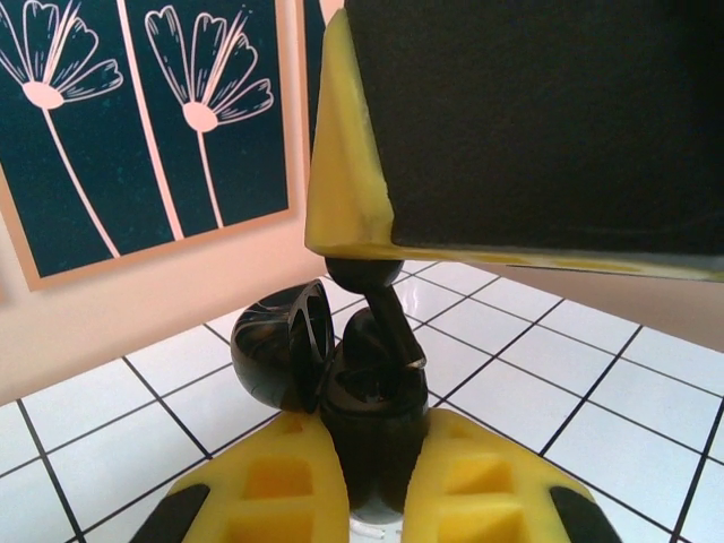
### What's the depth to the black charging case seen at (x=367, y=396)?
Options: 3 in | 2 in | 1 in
3 in

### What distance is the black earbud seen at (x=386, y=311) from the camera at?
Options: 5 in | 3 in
3 in

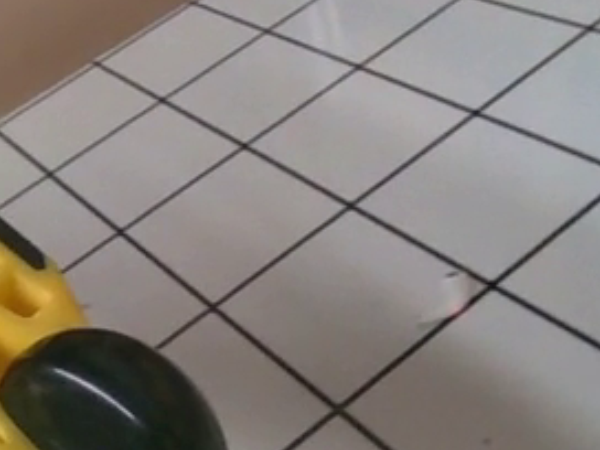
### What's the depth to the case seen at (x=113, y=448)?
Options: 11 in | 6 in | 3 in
6 in

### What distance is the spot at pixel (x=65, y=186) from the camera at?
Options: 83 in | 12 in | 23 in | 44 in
23 in

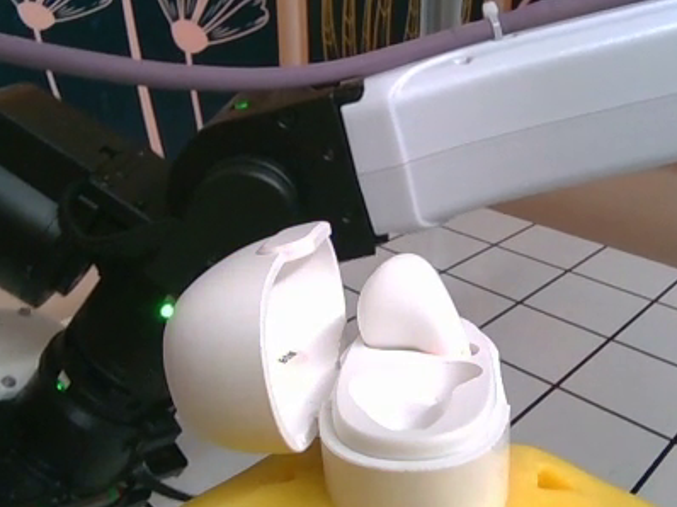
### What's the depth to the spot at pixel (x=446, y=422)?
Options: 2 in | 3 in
3 in

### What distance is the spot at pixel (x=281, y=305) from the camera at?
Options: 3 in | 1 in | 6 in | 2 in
3 in

